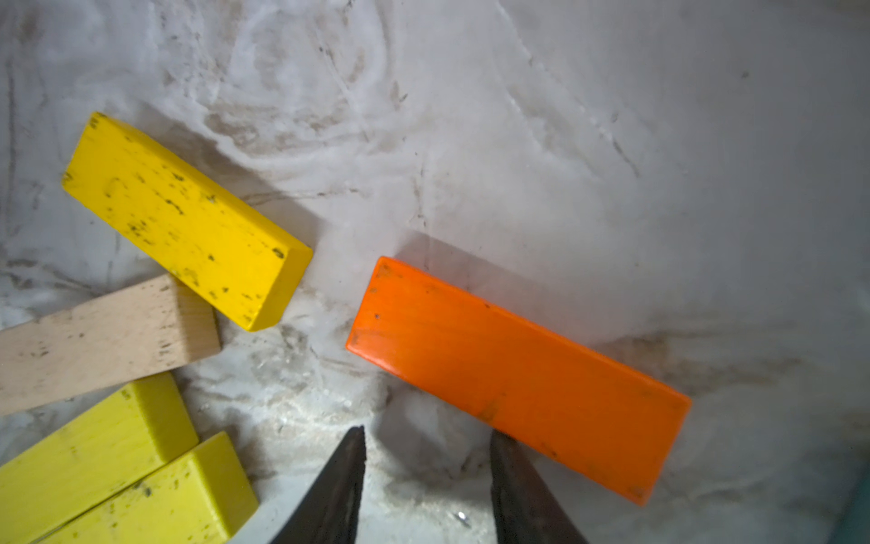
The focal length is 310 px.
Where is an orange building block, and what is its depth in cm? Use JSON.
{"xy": [518, 377], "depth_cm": 8.2}
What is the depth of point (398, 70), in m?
0.104
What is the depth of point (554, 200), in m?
0.095
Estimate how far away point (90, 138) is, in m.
0.107
